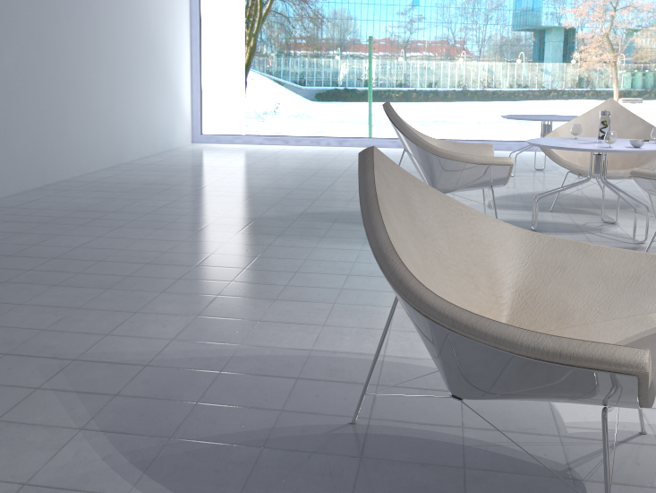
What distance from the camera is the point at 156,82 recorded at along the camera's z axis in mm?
8803

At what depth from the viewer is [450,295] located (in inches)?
79.9

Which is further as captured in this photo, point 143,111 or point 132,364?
point 143,111

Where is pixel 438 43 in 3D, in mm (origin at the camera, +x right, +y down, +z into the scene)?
(1546, -2831, 11070)

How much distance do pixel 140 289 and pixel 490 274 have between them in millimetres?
1773

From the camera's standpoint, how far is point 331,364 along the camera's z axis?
262 cm

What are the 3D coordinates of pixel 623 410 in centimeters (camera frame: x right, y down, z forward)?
(84, 46, 233)

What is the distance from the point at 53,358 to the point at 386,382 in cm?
110

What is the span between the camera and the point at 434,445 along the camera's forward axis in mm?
2083

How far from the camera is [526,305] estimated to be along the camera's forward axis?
2180 mm

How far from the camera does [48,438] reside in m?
2.05

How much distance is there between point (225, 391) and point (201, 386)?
83 mm

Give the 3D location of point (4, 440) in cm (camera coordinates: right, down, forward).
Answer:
(-84, 50, 204)

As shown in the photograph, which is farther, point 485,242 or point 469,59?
point 469,59

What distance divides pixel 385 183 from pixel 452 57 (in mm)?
9568

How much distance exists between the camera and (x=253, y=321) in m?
3.04

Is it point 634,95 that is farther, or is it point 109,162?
point 634,95

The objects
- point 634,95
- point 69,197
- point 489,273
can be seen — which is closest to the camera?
point 489,273

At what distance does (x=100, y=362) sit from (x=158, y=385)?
293 millimetres

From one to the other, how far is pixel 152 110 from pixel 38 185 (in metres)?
2.66

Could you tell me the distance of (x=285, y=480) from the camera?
189 centimetres

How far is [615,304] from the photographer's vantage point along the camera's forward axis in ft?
6.92

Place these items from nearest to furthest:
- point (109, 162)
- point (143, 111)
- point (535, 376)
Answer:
point (535, 376), point (109, 162), point (143, 111)
